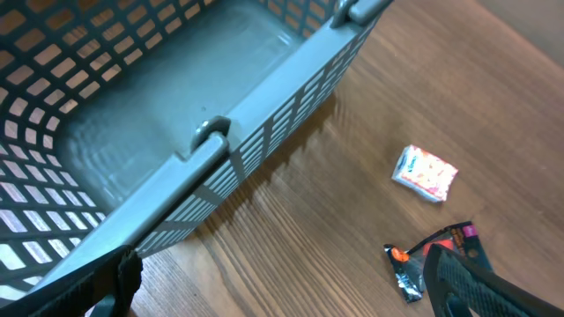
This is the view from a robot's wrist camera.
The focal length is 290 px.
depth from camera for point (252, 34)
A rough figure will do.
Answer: 433 mm
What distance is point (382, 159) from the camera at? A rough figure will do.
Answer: 416 mm
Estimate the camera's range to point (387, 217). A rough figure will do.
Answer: 393 mm
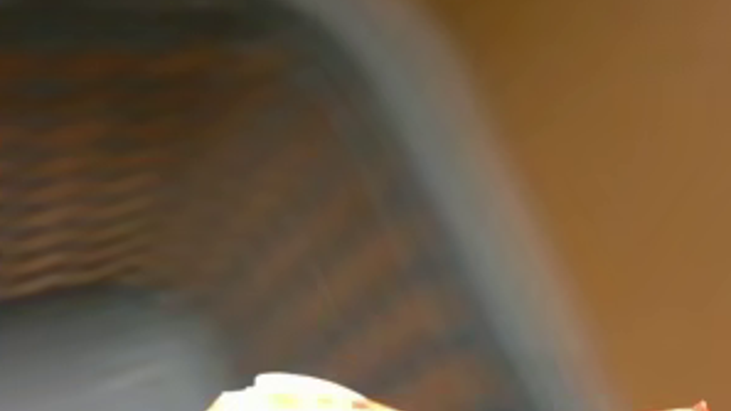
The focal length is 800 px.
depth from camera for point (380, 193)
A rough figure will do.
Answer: 357 mm
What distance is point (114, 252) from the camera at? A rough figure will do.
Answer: 481 mm
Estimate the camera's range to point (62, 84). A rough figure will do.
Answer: 362 mm
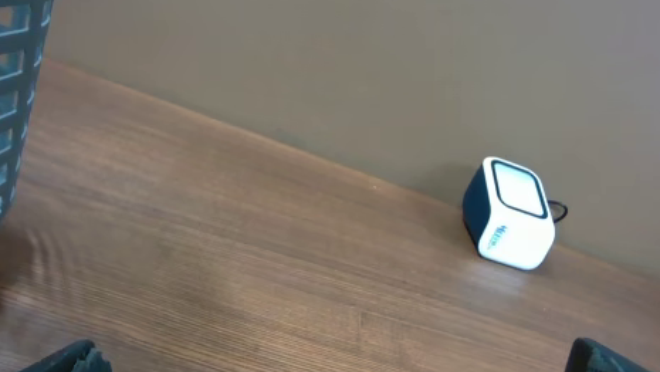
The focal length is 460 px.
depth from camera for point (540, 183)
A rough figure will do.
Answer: 592 mm
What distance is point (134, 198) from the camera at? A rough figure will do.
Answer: 414 mm
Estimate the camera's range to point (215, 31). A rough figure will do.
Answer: 586 mm
